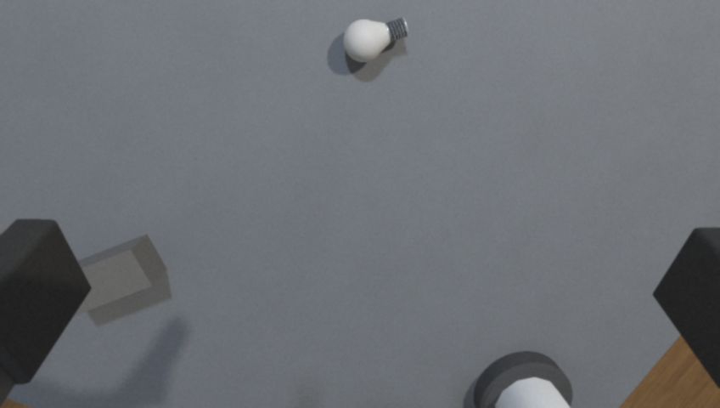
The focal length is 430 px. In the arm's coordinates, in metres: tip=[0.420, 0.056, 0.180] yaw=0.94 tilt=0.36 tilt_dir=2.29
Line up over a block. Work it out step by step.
Block: at (120, 271)
Spot straight below the gripper: (332, 117)
Error right in the image ≈ -0.155 m
Error up in the image ≈ -0.110 m
Image right, in the arm's axes = (cos(yaw), sin(yaw)) = (cos(0.94), sin(0.94)) = (0.590, 0.808)
Image up, in the arm's axes = (-sin(yaw), cos(yaw)) = (-0.808, 0.590)
Move = error right · image right + error up · image up = -0.155 · (0.590, 0.808) + (-0.110) · (-0.808, 0.590) = (-0.003, -0.190) m
Goal = tip + move = (0.420, 0.056) + (-0.003, -0.190) = (0.417, -0.134) m
Distance to move = √((-0.003)² + (-0.190)²) = 0.190 m
Lined up already (within 0.02 m)? 0.190 ≥ 0.02, so no
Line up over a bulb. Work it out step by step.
Bulb: at (372, 37)
Spot straight below the gripper: (332, 117)
Error right in the image ≈ 0.026 m
Error up in the image ≈ 0.055 m
Image right, in the arm's axes = (cos(yaw), sin(yaw)) = (cos(0.94), sin(0.94)) = (0.590, 0.808)
Image up, in the arm's axes = (-sin(yaw), cos(yaw)) = (-0.808, 0.590)
Move = error right · image right + error up · image up = 0.026 · (0.590, 0.808) + 0.055 · (-0.808, 0.590) = (-0.029, 0.053) m
Goal = tip + move = (0.420, 0.056) + (-0.029, 0.053) = (0.391, 0.109) m
Distance to move = √((-0.029)² + 0.053²) = 0.060 m
Lined up already (within 0.02 m)? 0.060 ≥ 0.02, so no
